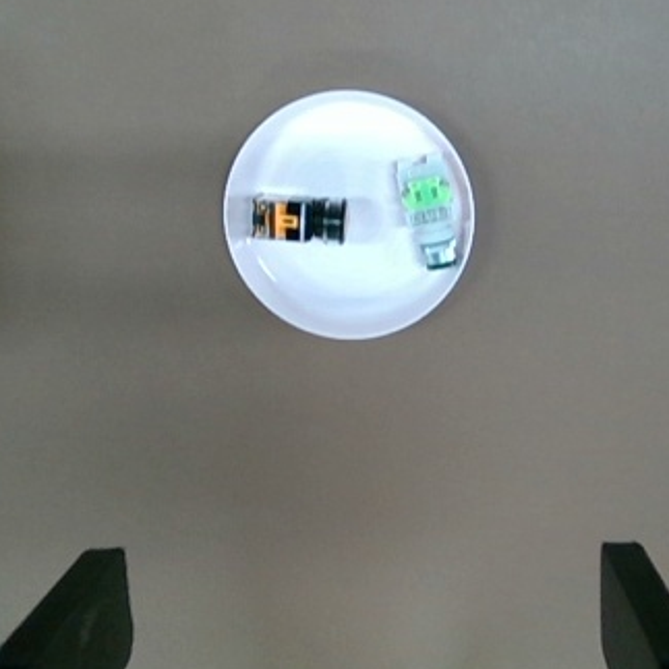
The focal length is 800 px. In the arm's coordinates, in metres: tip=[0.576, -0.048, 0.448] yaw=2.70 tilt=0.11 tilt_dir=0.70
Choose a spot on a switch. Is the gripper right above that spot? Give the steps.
Switch: at (301, 222)
Where the gripper would land: (422, 225)
Error right in the picture ≈ -0.087 m
Error up in the picture ≈ 0.003 m
Picture right, in the arm's axes = (cos(yaw), sin(yaw)) = (cos(2.70), sin(2.70)) = (-0.904, 0.427)
Picture up, in the arm's axes = (-sin(yaw), cos(yaw)) = (-0.427, -0.904)
Move = error right × picture right + error up × picture up = -0.087 × (-0.904, 0.427) + 0.003 × (-0.427, -0.904) = (0.077, -0.040) m
Target = tip + move = (0.576, -0.048) + (0.077, -0.040) = (0.653, -0.088) m
Length of the move = √(0.077² + (-0.040)²) = 0.087 m
Lined up (within 0.02 m)? 0.087 ≥ 0.02, so no
